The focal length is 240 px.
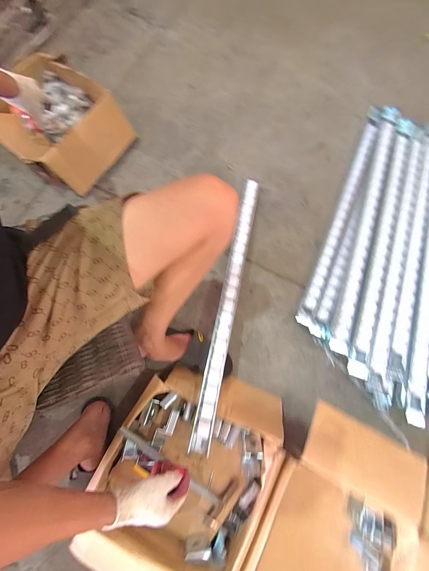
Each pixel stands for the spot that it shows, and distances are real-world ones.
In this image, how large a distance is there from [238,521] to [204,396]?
0.286 metres

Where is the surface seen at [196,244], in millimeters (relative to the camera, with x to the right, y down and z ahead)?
(-32, -70, 415)

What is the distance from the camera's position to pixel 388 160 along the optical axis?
0.811m

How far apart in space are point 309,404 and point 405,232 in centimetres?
59.8

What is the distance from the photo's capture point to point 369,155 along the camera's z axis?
85.3 cm

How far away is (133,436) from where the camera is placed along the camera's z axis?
51.2 centimetres

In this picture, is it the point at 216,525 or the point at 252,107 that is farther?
the point at 252,107

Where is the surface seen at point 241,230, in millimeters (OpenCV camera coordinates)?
(81, -166, 725)

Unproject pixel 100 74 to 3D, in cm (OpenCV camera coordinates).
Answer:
(-49.7, -92.1, 105.3)

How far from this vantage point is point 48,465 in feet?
1.546

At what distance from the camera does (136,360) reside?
49.0cm

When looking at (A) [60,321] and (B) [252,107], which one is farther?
(B) [252,107]

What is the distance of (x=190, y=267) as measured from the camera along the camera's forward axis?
0.447 m

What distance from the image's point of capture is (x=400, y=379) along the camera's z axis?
25.24 inches

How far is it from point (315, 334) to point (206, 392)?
0.361 metres

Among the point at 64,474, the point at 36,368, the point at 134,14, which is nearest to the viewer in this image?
the point at 36,368

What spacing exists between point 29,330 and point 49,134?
0.764 m

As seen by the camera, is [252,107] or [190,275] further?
[252,107]

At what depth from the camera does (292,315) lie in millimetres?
730

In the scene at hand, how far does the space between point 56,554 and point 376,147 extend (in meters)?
1.491

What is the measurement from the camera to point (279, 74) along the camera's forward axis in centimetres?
102.9

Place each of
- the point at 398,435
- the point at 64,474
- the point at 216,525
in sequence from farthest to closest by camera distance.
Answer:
1. the point at 398,435
2. the point at 216,525
3. the point at 64,474

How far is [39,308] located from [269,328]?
1.854ft
